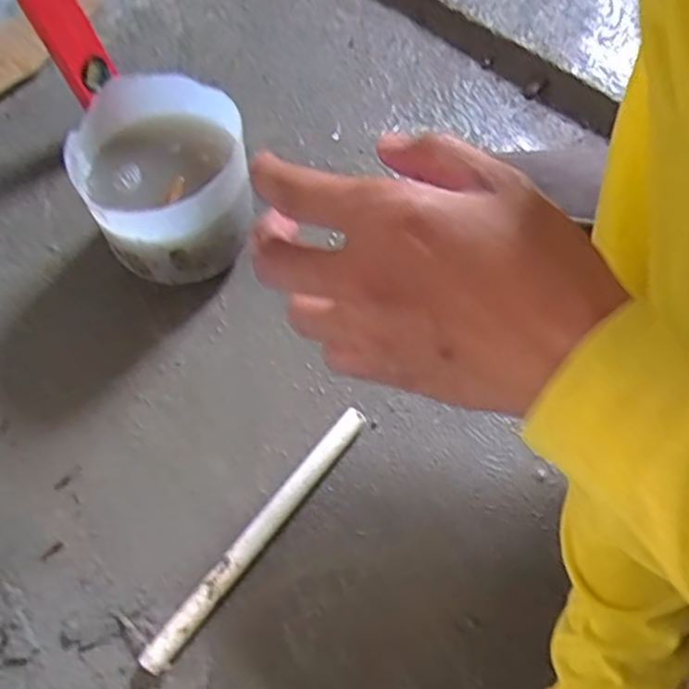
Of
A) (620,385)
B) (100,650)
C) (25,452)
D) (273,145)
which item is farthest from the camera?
(273,145)

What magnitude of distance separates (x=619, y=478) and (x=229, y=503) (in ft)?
1.525

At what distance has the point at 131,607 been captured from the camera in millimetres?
589

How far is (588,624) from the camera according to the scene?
0.397m

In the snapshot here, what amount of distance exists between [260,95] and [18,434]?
44.3 centimetres

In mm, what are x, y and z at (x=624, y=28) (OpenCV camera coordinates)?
(338, -381, 849)

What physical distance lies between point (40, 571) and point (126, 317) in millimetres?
247

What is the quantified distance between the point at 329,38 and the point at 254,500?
1.876 ft

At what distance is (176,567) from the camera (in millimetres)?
607

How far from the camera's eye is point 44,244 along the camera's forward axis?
709 millimetres

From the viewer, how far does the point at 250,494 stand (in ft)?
2.079

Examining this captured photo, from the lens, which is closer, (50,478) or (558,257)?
(558,257)

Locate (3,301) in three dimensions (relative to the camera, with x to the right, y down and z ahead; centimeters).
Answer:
(-33.5, -4.2, 69.0)

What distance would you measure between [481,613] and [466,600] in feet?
0.052

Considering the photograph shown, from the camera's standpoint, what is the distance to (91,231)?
0.718 metres

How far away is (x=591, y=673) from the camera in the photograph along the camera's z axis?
393 mm

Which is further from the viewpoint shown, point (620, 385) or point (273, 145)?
point (273, 145)

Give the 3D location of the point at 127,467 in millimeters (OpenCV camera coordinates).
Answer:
(-197, 111, 637)

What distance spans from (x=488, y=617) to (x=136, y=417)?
359 millimetres

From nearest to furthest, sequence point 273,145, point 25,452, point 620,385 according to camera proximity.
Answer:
point 620,385
point 25,452
point 273,145

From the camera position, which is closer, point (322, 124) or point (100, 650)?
point (100, 650)

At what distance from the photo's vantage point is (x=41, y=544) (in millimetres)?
610

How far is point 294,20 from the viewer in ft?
2.911
